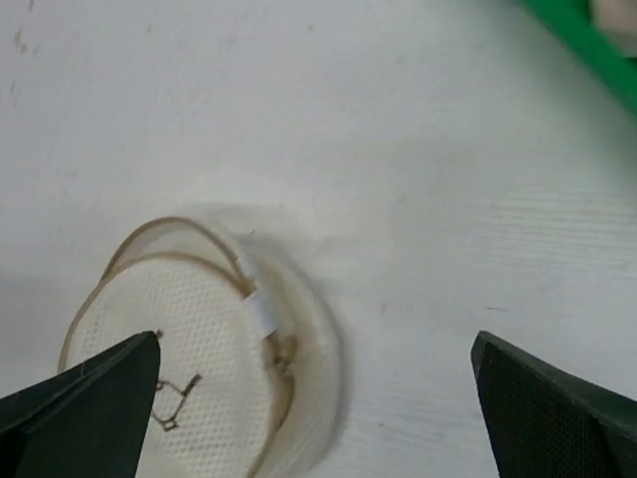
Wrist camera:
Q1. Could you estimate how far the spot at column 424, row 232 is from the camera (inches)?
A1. It's about 12.2 in away.

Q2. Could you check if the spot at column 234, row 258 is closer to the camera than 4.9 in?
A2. No.

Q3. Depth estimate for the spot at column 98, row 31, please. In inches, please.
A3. I'd say 16.7 in.

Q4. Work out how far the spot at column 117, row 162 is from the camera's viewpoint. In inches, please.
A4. Estimated at 15.9 in.

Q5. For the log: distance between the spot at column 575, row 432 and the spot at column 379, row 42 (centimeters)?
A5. roughly 28.8 cm

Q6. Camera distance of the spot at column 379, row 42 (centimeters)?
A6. I'd estimate 33.3 cm.

